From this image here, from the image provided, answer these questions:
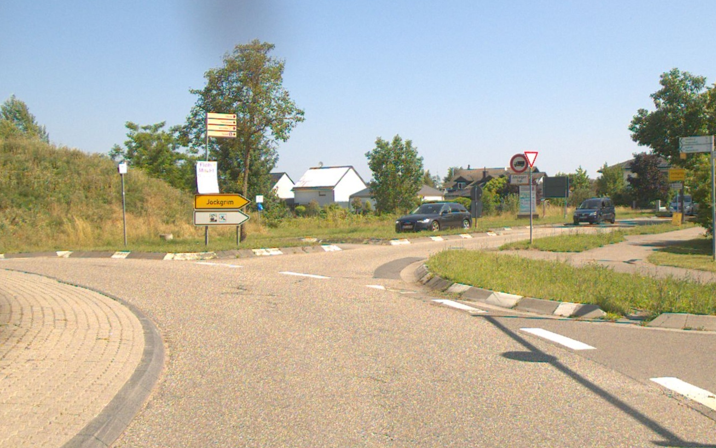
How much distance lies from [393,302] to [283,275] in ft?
16.0

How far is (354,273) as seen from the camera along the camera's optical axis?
18.3 meters

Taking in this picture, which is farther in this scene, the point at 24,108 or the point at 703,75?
the point at 24,108

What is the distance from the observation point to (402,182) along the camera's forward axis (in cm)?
6132

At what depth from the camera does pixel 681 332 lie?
10191 millimetres

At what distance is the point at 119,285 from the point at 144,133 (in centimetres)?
5100

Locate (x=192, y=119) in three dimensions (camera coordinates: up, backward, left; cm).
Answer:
(286, -2542, 471)

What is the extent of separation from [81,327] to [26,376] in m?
2.52

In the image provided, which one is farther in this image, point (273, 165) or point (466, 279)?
point (273, 165)

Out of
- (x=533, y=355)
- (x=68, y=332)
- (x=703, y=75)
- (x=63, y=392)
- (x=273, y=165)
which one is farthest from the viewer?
(x=273, y=165)

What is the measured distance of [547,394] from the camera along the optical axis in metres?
6.84

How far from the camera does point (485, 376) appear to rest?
24.8 feet

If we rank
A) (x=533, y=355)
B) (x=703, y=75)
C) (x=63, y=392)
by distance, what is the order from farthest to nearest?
(x=703, y=75) > (x=533, y=355) > (x=63, y=392)

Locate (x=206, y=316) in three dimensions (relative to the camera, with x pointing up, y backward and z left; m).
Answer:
(-1.11, -11.34, 1.91)

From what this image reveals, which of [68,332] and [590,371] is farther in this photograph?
[68,332]

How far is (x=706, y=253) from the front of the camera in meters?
26.4

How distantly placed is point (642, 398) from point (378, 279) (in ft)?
34.4

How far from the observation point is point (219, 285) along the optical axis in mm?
15209

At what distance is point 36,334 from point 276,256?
565 inches

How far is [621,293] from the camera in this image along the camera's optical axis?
13100 mm

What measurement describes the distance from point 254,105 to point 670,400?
783 inches

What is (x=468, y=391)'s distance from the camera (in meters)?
7.05

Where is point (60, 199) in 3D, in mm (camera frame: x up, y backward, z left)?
(996, -37671, 12464)
